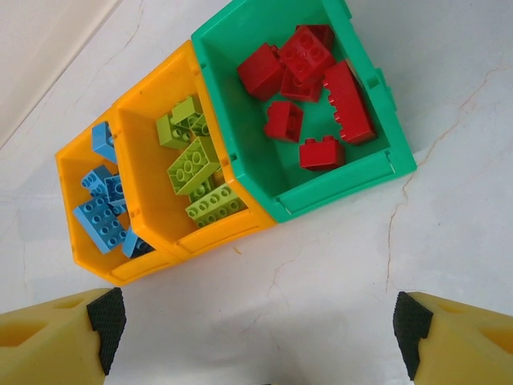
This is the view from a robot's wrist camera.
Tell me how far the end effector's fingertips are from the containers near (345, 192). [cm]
I estimate 17.3 cm.
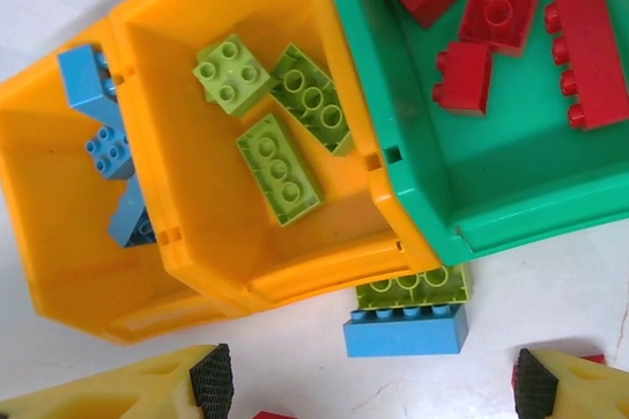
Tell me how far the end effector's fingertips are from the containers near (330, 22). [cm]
I estimate 15.1 cm.
